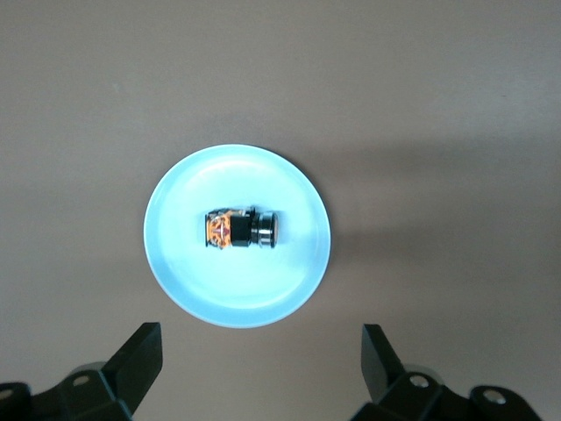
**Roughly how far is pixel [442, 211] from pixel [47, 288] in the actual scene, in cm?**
43 cm

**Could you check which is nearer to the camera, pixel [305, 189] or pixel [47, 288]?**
pixel [305, 189]

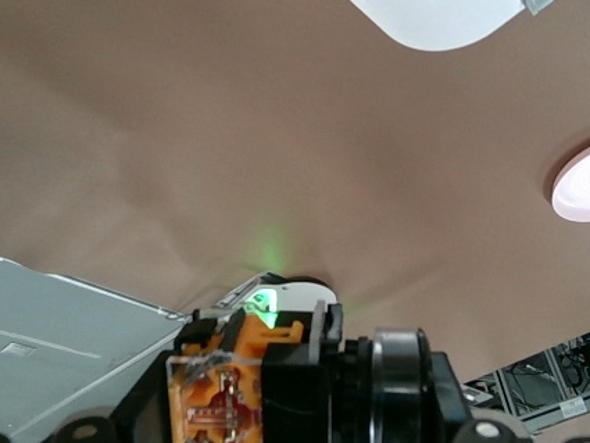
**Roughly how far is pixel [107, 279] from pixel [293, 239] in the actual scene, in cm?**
30 cm

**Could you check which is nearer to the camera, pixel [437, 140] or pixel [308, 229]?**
pixel [437, 140]

